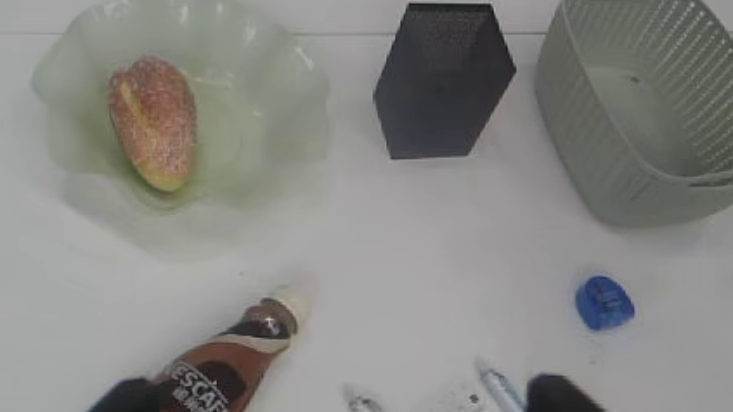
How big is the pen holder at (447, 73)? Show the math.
Real span ≈ 12.5 cm
Opposite edges: (445, 4), (445, 156)
Span in the image = 156 − 4 = 152 px
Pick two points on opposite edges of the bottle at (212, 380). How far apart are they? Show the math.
Real span ≈ 4.9 cm
Opposite edges: (181, 355), (243, 406)
Span in the image = √((243 − 181)² + (406 − 355)²) = 80 px
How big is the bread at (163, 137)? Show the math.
Real span ≈ 10.1 cm
Opposite edges: (133, 62), (183, 186)
Span in the image = √((183 − 133)² + (186 − 62)²) = 134 px
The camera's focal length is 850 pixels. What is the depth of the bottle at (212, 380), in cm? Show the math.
Depth = focal length × real span ÷ span in the image = 850 × 4.9 ÷ 80 = 52.1 cm
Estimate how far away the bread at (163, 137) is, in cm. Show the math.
Depth = focal length × real span ÷ span in the image = 850 × 10.1 ÷ 134 = 64.1 cm
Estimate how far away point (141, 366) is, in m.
0.570
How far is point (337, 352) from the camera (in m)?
0.605
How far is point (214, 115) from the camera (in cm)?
69.1
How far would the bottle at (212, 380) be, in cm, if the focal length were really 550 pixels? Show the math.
Depth = focal length × real span ÷ span in the image = 550 × 4.9 ÷ 80 = 33.7 cm
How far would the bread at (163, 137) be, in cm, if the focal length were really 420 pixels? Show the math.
Depth = focal length × real span ÷ span in the image = 420 × 10.1 ÷ 134 = 31.7 cm
